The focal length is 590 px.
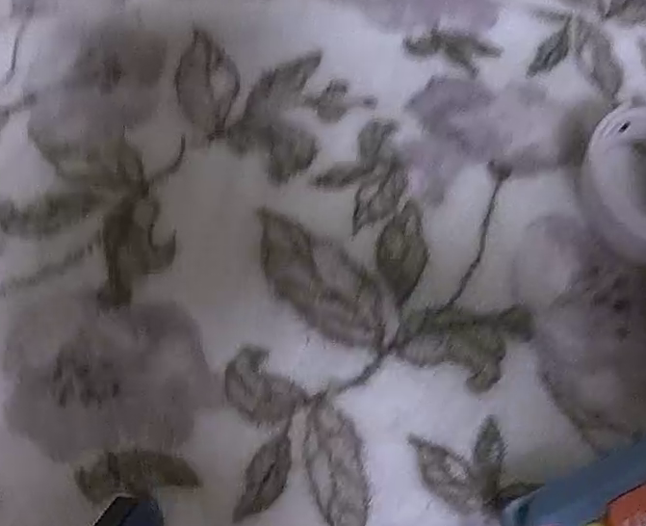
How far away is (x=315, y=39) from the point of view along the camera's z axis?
22.7 centimetres

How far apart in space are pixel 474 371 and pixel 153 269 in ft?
0.354

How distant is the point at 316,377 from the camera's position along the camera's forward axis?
0.175 m

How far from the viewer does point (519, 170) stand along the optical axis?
0.662 ft

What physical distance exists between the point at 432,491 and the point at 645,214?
12.6 cm

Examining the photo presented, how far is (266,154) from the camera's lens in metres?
0.206

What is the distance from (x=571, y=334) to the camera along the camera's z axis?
17.8 centimetres

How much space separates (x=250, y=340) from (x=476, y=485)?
0.265 feet

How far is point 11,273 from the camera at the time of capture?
19.2 cm

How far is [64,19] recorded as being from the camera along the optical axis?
0.239 meters

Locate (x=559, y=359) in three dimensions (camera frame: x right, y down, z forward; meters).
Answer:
(0.075, 0.030, 0.175)

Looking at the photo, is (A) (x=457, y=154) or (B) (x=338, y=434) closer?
(B) (x=338, y=434)

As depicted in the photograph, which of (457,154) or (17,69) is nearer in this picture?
(457,154)

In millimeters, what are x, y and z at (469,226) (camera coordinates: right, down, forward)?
(48, -13, 194)

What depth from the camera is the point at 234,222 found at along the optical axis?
196 millimetres

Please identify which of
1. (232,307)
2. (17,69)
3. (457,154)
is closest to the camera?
(232,307)

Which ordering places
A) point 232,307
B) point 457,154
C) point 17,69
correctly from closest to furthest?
1. point 232,307
2. point 457,154
3. point 17,69

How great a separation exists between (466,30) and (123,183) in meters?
0.145

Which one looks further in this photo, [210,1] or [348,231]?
[210,1]

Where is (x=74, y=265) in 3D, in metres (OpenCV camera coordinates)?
(-0.086, -0.001, 0.192)

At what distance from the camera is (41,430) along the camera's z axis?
6.69 inches

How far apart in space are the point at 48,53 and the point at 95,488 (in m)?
0.180
